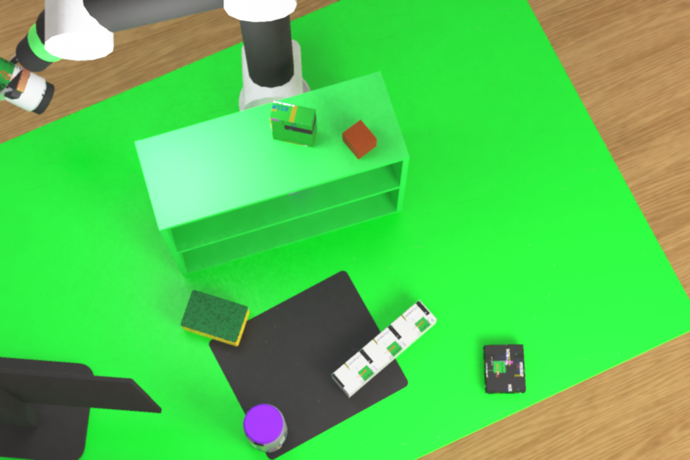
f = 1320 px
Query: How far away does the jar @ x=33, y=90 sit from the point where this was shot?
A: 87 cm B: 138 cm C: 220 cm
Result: C
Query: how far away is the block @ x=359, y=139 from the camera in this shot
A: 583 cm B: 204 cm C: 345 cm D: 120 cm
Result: B
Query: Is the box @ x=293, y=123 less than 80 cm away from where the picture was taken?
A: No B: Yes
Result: A
